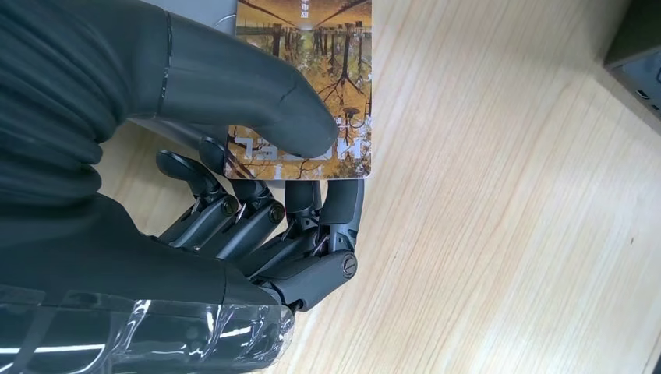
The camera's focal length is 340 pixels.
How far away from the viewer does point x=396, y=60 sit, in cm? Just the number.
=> 23
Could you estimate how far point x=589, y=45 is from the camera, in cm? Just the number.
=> 28
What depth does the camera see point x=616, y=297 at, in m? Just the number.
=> 0.35
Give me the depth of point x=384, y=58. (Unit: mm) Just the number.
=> 224
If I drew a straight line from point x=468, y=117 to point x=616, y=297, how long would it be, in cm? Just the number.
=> 27
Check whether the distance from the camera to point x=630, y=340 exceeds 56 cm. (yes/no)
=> No.
